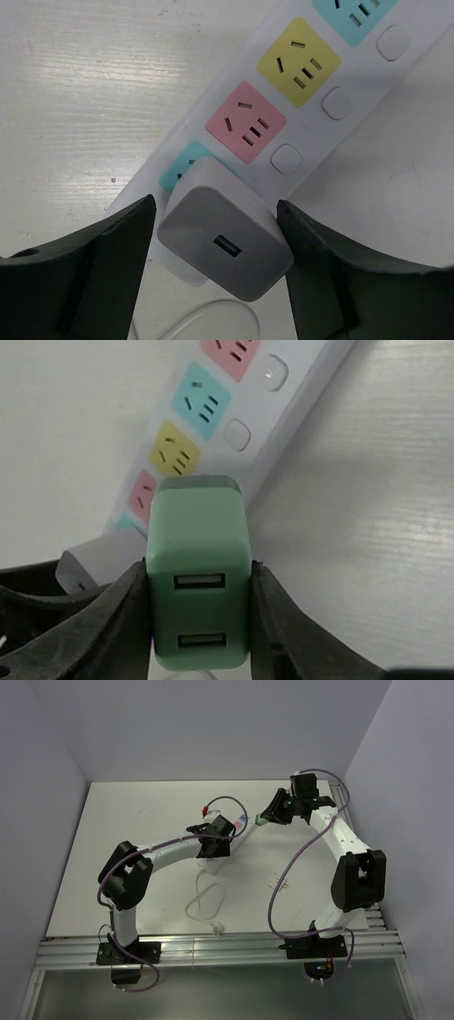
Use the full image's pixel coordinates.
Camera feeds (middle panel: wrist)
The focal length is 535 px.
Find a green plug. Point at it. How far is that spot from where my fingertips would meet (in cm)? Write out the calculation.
Where the fingertips would meet: at (202, 575), depth ≈ 14.9 cm
Green plug: at (200, 541), depth ≈ 13.2 cm
Ahead = object depth - fingertip depth = 13.2 - 14.9 = -1.7 cm
Right of the fingertips ≈ 0.0 cm
Down from the fingertips ≈ -1.1 cm
Straight-line distance = √(ahead² + right² + down²) = √((-1.7)² + 0.0² + (-1.1)²) = 2.0 cm
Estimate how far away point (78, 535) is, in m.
0.471
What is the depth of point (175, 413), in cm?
31.9
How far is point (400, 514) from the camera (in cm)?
28.3
